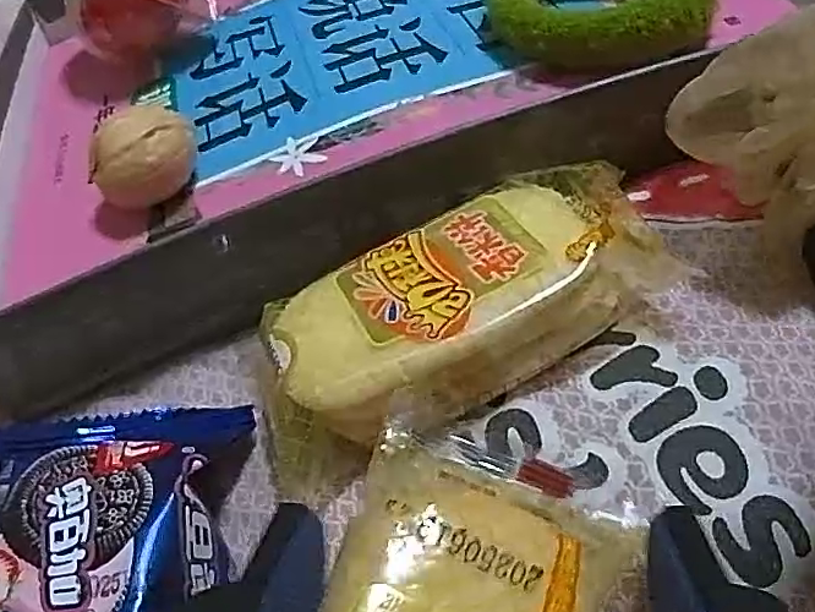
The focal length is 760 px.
> In this photo, which way should my eyes move to go from the blue wrapper to the yellow snack pack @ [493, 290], right or left?
right
> Which way does the yellow snack pack slide in the picture if it's pulled toward the blue wrapper, left or right?
left
